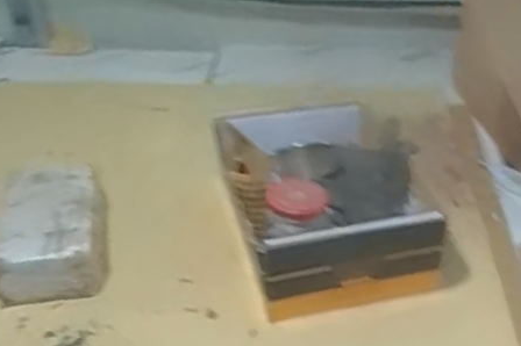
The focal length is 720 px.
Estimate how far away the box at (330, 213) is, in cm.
88.0
